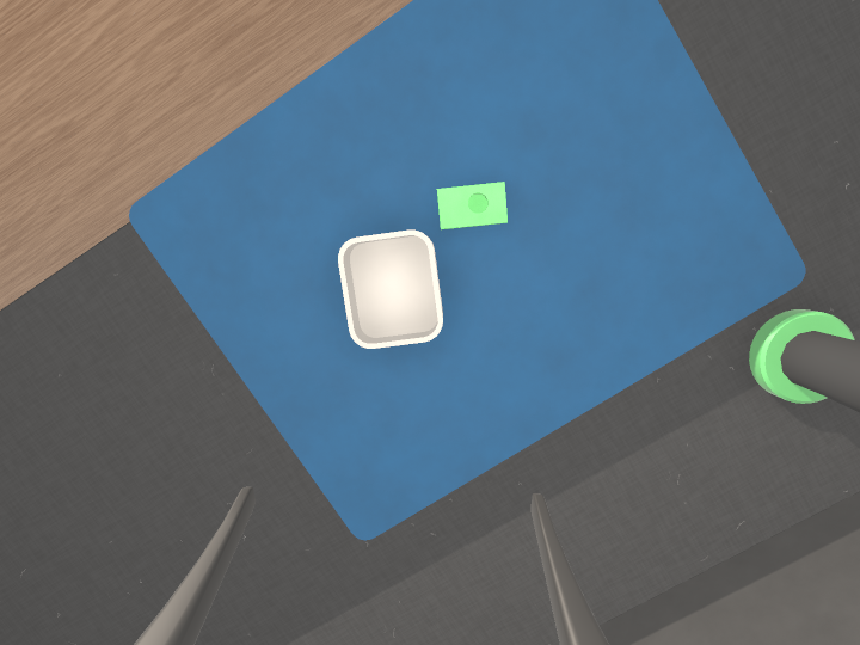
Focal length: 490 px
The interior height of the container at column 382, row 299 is 31 millimeters.
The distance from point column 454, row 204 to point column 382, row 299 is 115 millimeters.
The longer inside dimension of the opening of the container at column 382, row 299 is 95 millimeters.
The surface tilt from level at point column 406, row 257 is 0 deg.
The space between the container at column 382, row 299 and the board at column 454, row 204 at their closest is 14 millimeters.
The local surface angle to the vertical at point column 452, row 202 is 90 deg.
